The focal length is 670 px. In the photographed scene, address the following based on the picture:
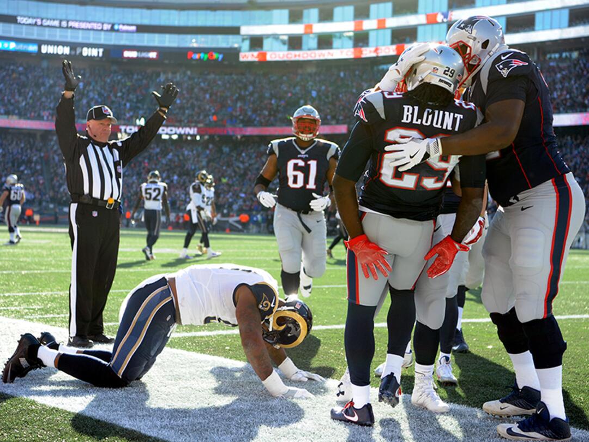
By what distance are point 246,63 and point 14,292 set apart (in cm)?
3504

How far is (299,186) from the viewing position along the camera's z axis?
618 centimetres

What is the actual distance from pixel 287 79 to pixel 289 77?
0.29 meters

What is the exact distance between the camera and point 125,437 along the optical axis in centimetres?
281

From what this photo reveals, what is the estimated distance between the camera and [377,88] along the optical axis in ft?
12.2

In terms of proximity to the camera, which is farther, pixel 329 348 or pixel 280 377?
pixel 329 348

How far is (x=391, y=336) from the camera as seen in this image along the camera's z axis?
138 inches

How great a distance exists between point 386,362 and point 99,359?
1.57 m

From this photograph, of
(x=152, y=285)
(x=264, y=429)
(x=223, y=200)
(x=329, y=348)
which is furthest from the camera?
(x=223, y=200)

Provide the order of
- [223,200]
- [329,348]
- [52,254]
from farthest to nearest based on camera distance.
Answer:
[223,200], [52,254], [329,348]

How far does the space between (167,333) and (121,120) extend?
1488 inches

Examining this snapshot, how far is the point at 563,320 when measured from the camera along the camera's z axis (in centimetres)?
658

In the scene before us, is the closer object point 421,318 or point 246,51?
point 421,318

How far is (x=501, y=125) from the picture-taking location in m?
3.11

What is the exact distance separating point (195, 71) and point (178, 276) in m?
40.3

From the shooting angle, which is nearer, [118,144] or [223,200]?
[118,144]

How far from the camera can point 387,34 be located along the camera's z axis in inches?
1458

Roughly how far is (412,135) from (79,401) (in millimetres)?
2119

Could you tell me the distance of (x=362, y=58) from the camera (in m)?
37.9

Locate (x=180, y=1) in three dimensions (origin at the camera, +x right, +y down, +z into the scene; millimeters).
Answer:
(-7120, -13742, 41582)

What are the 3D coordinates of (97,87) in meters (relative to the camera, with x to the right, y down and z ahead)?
(-12.05, -8.15, 40.53)

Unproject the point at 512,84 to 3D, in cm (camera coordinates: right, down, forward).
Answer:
(104, -65, 319)

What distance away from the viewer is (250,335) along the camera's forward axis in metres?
3.46
